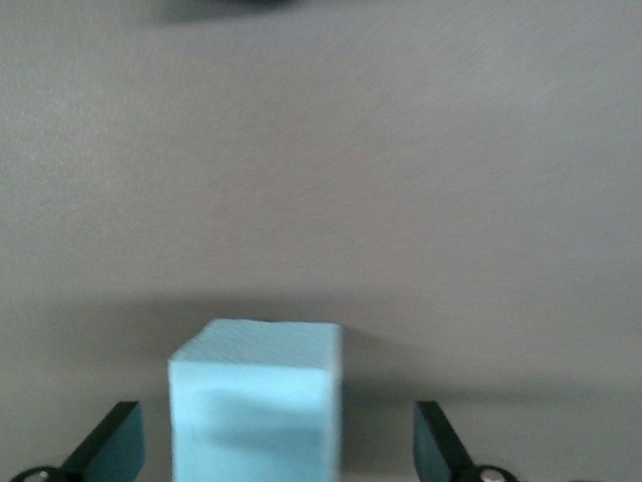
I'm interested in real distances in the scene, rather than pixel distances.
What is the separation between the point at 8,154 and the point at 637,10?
0.291 m

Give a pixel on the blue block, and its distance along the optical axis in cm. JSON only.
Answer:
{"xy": [256, 438], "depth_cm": 15.3}

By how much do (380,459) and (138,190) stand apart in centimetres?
17.5

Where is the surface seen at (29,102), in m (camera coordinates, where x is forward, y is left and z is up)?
(0.218, 0.142, 0.067)

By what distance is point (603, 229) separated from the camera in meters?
0.208

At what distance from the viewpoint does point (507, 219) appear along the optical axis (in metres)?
0.210

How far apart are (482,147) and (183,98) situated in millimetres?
137

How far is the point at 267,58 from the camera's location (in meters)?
0.210

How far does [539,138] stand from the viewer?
206mm

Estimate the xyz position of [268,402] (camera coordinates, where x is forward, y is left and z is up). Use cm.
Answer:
(15.2, 1.8, -5.4)

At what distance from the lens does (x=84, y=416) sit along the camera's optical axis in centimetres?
23.0

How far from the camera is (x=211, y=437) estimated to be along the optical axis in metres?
0.154

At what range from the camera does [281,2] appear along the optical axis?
208 millimetres

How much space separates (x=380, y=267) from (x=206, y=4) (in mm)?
144

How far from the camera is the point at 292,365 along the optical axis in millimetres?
156
